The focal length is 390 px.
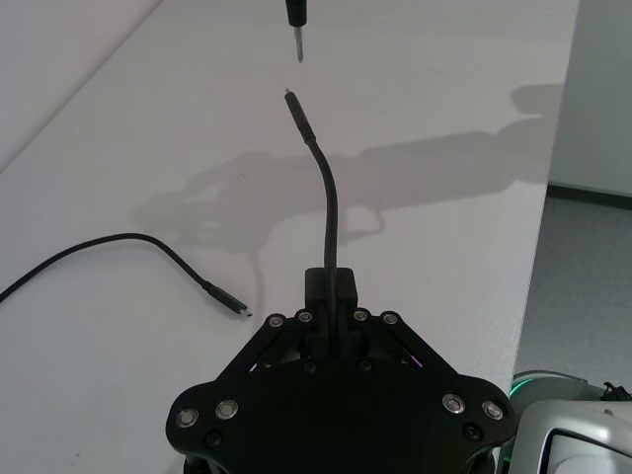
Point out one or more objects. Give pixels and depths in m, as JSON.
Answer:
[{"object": "grey floor", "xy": [582, 296], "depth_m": 1.242}]

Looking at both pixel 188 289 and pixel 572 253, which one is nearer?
pixel 188 289

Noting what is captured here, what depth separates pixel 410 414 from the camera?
9.8 centimetres

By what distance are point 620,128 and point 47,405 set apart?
143.5cm

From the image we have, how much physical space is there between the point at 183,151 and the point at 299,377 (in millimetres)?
310

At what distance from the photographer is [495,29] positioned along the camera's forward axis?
19.37 inches

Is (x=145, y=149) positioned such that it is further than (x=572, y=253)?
No

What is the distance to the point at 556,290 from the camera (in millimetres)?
1255

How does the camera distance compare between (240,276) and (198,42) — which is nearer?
(240,276)

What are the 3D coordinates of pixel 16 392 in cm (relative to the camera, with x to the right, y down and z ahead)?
(-20.1, 10.3, 25.8)

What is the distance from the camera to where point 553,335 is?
3.841 ft

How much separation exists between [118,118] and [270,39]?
216 millimetres

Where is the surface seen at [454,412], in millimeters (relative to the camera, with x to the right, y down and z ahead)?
(36, 44, 99)

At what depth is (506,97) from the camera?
1.349ft

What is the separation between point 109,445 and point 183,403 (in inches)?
6.92

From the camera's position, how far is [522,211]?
12.73 inches

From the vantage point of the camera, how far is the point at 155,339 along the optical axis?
0.264 m

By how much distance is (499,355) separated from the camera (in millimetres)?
252
